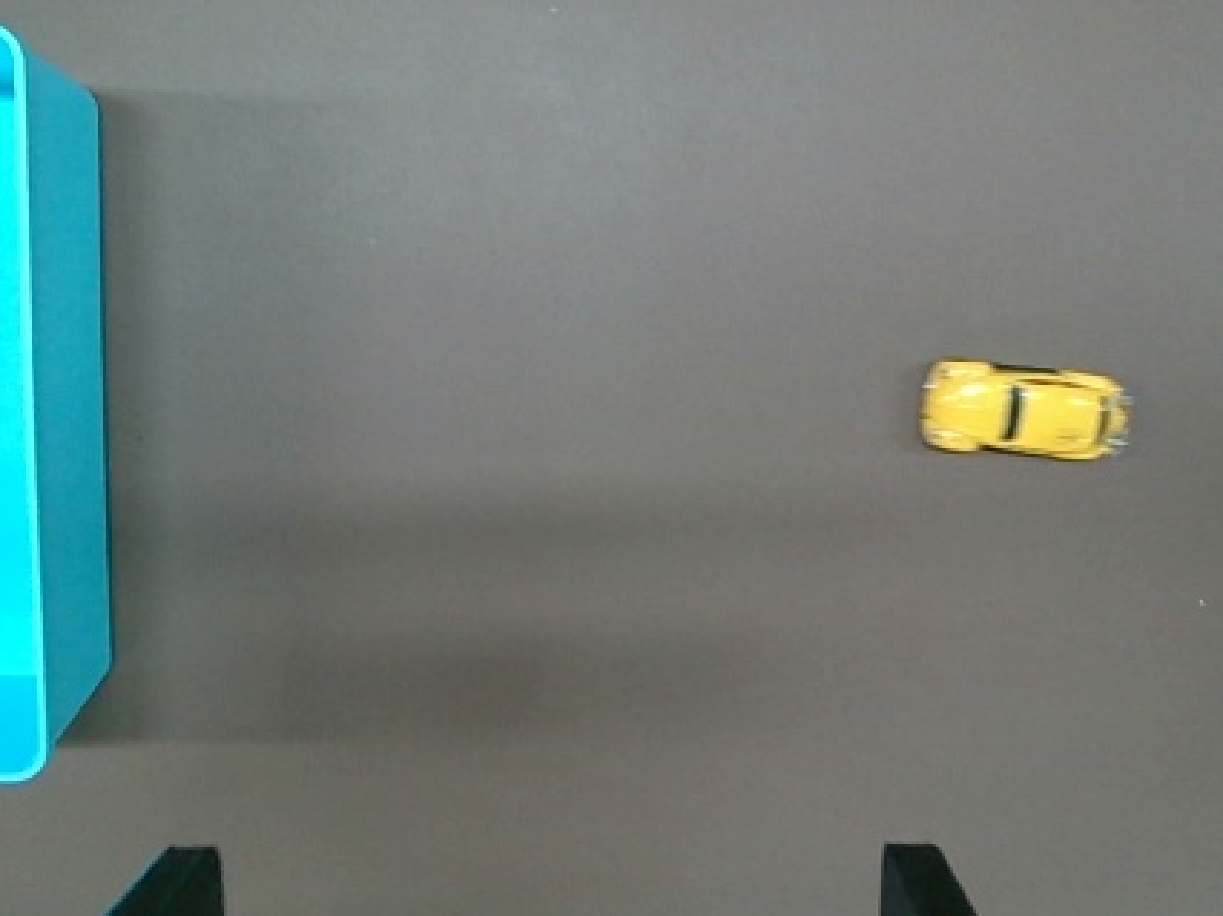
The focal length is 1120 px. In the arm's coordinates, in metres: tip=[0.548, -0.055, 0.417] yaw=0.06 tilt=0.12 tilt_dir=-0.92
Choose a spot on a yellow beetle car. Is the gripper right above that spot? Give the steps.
Yellow beetle car: at (1023, 409)
Where the gripper would land: (551, 415)
Gap right in the image ≈ 0.234 m
Gap up in the image ≈ 0.001 m
Image right, in the arm's axes = (cos(yaw), sin(yaw)) = (cos(0.06), sin(0.06)) = (0.998, 0.060)
Image up, in the arm's axes = (-sin(yaw), cos(yaw)) = (-0.060, 0.998)
Move = gap right × image right + gap up × image up = 0.234 × (0.998, 0.060) + 0.001 × (-0.060, 0.998) = (0.233, 0.015) m
Goal = tip + move = (0.548, -0.055) + (0.233, 0.015) = (0.781, -0.040) m
Distance to move = √(0.233² + 0.015²) = 0.233 m
Lined up (within 0.02 m)? 0.233 ≥ 0.02, so no
